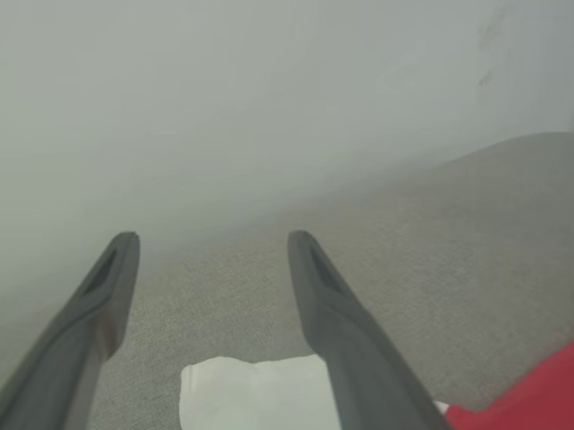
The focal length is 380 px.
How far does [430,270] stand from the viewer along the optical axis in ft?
1.153

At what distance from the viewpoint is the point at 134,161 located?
1.539ft

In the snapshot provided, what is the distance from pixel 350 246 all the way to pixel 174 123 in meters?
0.270

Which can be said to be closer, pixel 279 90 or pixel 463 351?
pixel 463 351

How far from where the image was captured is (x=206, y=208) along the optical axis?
563mm

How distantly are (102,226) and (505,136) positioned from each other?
84.8cm

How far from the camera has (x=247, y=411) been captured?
240 mm

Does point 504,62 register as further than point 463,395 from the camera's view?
Yes

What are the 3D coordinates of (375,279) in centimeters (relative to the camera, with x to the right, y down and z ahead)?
(7.5, 5.5, 34.1)

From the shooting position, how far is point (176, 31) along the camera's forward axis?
1.384 feet

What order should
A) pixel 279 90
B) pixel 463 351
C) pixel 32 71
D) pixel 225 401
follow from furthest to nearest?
1. pixel 279 90
2. pixel 32 71
3. pixel 463 351
4. pixel 225 401

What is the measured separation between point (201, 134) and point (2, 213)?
268 millimetres

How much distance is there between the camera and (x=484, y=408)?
25.0 cm

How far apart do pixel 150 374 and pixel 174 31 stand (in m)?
0.367

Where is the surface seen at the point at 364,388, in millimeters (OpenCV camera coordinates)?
(13, 30, 68)

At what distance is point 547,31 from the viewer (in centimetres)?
78.4

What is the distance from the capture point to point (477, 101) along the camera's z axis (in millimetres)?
777

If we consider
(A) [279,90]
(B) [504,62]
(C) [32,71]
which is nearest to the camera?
(C) [32,71]

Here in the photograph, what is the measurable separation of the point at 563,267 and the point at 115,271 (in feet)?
1.277

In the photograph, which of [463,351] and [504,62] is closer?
[463,351]

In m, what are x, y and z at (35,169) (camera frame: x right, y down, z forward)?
(-0.296, -0.055, 0.408)

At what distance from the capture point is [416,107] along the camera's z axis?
695 mm

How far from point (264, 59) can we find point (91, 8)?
219 mm
